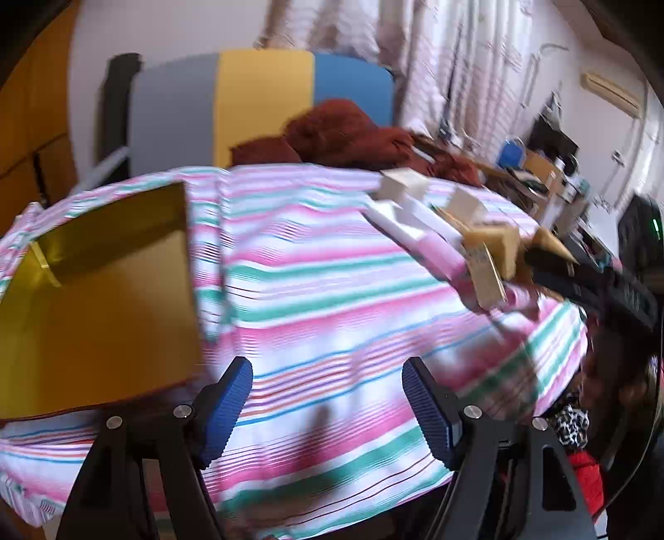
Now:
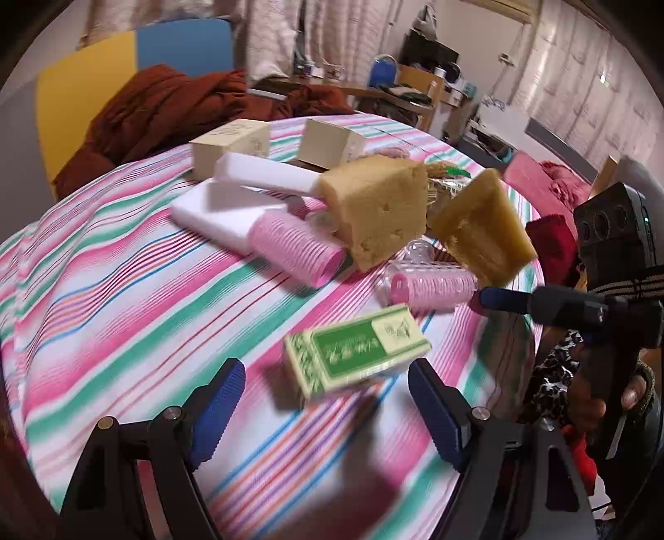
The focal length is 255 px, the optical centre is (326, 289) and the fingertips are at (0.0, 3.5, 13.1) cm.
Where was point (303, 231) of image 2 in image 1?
[449, 248]
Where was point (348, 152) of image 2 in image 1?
[475, 215]
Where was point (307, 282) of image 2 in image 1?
[443, 272]
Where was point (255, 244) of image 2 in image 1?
[420, 247]
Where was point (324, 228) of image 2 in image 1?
[458, 251]
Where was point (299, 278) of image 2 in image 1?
[440, 269]
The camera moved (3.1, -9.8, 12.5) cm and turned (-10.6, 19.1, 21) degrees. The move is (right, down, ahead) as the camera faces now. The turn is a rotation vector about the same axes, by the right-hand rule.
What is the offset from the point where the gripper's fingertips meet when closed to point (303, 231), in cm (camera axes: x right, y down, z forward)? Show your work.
In image 1: (449, 248)
Lens distortion: too large to triangulate
Depth by eye ≈ 16.9 cm
Right of the camera = (x − centre x) × depth / focal length = (303 − 326) × 16.9 / 255 = -1.5 cm
Down from the camera = (y − centre y) × depth / focal length = (231 − 289) × 16.9 / 255 = -3.8 cm
Offset = (right, down, depth) − fingertips = (-1.5, -3.8, 16.9) − (0.0, 3.5, 13.1) = (-1.5, -7.3, 3.8) cm
Would the fingertips close on that exact spot? no
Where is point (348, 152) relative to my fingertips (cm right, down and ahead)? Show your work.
In image 1: (475, 215)
Lens distortion: too large to triangulate
Depth by eye ≈ 24.9 cm
Right of the camera ≈ 2.4 cm
Down from the camera ≈ -14.9 cm
Offset = (right, down, depth) − fingertips = (2.4, -14.9, 24.9) − (0.0, 3.5, 13.1) = (2.4, -18.4, 11.8) cm
Would the fingertips close on that exact spot? no
